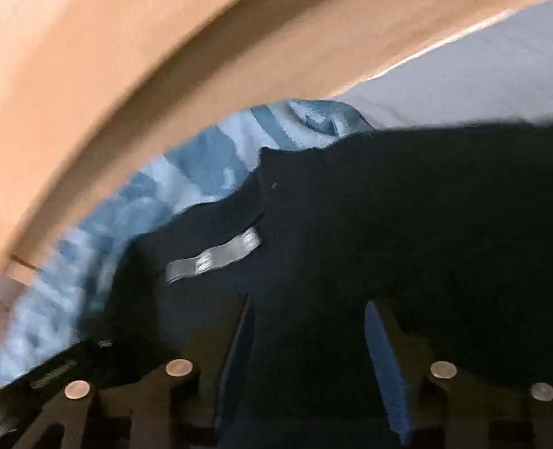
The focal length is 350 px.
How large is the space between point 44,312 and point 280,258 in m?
0.30

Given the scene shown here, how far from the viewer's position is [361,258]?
0.16m

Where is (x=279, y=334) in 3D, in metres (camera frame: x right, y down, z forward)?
(0.001, 0.053, 0.163)

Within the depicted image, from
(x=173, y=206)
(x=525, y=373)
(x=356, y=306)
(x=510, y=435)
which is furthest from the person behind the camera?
(x=173, y=206)

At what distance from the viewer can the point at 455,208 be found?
0.15 metres

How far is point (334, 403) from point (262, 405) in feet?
0.11

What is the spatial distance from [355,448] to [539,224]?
130mm

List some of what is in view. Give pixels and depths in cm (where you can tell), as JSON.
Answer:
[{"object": "small grey woven label", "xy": [214, 255]}, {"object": "dark navy garment", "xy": [470, 224], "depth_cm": 14.4}]

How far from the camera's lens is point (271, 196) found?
8.16 inches

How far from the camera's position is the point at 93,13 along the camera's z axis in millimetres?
174

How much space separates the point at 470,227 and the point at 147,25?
0.22m

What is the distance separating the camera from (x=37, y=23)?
0.17 m

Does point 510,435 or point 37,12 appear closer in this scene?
point 510,435

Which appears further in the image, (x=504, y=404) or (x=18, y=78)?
(x=18, y=78)

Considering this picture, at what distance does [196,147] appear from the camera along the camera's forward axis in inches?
10.87

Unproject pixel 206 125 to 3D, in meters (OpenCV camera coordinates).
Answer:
(-0.060, -0.083, 0.283)

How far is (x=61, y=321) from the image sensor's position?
30.1 centimetres

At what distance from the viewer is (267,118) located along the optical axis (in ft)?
0.82
